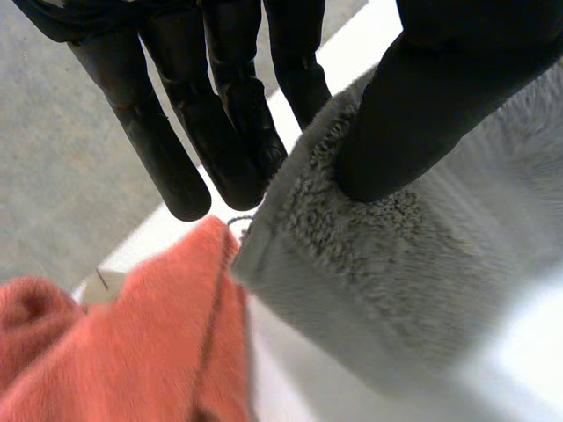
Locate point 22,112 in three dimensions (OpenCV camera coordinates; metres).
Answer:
(-0.404, -0.159, 0.532)

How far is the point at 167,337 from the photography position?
0.719 feet

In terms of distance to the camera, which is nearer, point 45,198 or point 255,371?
point 255,371

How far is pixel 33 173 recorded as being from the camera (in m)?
0.56

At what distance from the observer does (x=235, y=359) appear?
237mm

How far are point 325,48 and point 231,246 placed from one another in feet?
1.75

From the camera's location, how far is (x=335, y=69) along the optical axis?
0.58 metres

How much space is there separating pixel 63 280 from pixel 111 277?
0.23 m

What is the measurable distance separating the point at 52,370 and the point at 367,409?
7.53 inches

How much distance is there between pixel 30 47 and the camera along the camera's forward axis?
515 millimetres

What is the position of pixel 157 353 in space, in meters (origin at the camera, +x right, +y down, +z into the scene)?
(-0.077, 0.086, 0.211)

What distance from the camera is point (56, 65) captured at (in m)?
0.54

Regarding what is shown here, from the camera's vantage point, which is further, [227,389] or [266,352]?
[266,352]

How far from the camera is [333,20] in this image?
28.93 inches

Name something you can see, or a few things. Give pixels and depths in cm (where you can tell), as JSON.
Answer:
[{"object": "orange towel", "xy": [114, 352], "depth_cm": 21.1}, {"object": "grey towel", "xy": [378, 265]}]

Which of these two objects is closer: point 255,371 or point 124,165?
point 255,371

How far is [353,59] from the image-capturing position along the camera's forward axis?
567mm

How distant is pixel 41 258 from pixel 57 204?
103 mm
